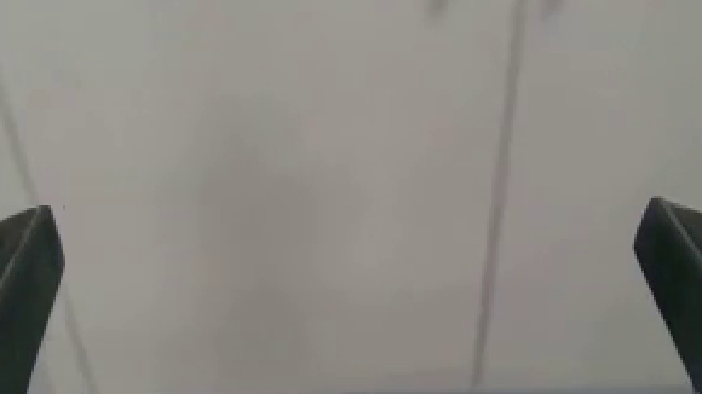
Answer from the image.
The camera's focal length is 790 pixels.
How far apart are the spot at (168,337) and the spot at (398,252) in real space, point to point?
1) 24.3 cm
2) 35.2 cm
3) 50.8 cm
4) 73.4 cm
1)
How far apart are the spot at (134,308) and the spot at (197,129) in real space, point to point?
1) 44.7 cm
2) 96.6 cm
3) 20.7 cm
3)
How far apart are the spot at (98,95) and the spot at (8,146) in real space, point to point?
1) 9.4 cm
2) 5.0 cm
1)
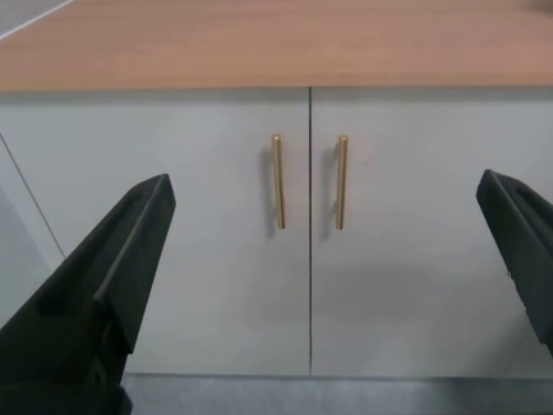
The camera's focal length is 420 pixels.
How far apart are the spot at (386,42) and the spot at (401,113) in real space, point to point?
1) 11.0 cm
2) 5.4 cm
1)
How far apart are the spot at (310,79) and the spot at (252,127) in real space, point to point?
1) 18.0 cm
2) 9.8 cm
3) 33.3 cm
2)
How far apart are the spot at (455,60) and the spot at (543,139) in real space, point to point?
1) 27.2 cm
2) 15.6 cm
2)
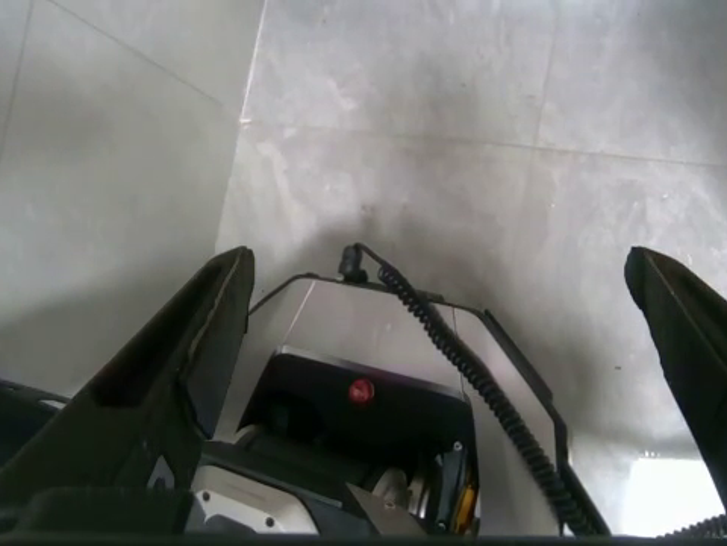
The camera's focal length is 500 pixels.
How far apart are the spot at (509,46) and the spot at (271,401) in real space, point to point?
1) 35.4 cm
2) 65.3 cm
2)
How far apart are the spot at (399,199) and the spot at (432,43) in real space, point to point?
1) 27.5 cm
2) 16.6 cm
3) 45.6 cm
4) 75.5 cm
1)
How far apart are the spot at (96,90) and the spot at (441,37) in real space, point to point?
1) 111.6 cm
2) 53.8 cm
2)
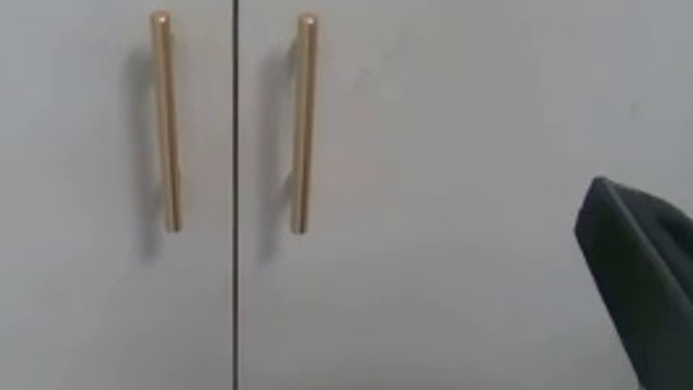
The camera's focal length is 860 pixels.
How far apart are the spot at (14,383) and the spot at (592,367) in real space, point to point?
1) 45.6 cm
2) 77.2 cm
1)
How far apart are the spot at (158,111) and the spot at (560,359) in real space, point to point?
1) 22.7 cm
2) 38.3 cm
2)
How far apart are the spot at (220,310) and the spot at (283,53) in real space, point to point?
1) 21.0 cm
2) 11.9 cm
1)
